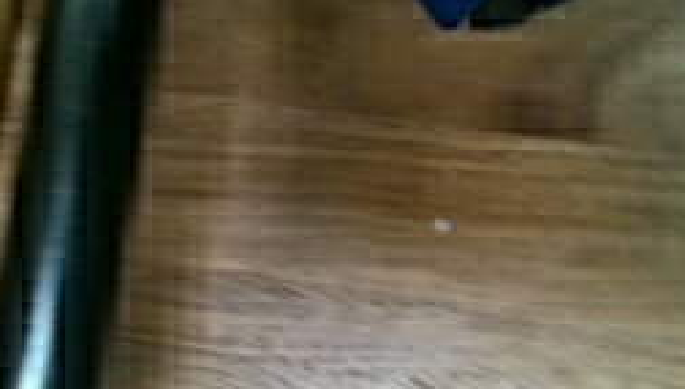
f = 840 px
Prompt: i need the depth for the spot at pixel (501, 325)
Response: Close to 20.4 centimeters.

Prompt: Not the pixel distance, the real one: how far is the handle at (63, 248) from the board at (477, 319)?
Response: approx 10.4 centimeters

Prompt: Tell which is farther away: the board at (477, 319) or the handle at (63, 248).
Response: The board.

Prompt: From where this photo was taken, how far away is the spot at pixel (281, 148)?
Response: Roughly 21.7 centimeters from the viewpoint.

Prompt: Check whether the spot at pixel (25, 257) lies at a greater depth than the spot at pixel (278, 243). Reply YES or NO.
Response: NO

